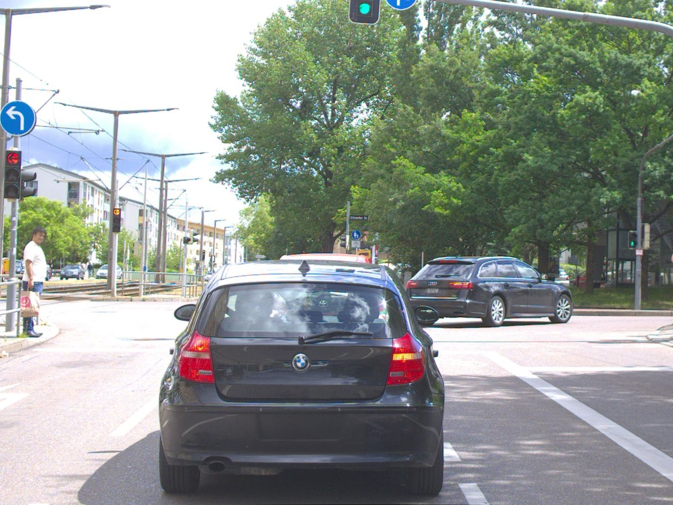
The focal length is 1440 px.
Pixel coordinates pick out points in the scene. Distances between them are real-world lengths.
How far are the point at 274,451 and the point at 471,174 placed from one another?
186 ft

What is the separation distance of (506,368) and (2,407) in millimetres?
7394

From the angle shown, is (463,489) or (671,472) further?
(671,472)

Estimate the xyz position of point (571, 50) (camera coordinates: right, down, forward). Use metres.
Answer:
(8.67, -7.38, 52.92)

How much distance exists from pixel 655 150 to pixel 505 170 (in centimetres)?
859

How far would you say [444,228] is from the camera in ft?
217

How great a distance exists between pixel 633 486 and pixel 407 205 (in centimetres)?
5649

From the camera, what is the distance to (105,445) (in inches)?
436

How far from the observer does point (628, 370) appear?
1831 centimetres

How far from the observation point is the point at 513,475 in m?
9.88

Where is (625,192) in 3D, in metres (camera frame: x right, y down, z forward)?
(9.95, -2.06, 49.42)

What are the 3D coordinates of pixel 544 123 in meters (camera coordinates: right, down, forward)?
(7.68, -4.72, 53.20)

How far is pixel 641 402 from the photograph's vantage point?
47.6ft

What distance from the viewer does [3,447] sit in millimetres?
10927

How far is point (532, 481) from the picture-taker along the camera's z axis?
9.53 m

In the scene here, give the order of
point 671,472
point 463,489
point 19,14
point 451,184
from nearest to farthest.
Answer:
point 463,489 → point 671,472 → point 19,14 → point 451,184

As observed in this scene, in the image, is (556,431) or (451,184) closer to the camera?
(556,431)

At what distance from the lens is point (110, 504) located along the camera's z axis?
8.49 meters

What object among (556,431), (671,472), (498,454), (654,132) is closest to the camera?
(671,472)

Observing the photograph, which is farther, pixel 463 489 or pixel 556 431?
pixel 556 431

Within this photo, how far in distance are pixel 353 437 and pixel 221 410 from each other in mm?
736

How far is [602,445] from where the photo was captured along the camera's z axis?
1138 centimetres

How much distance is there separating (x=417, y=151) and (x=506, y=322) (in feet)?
130
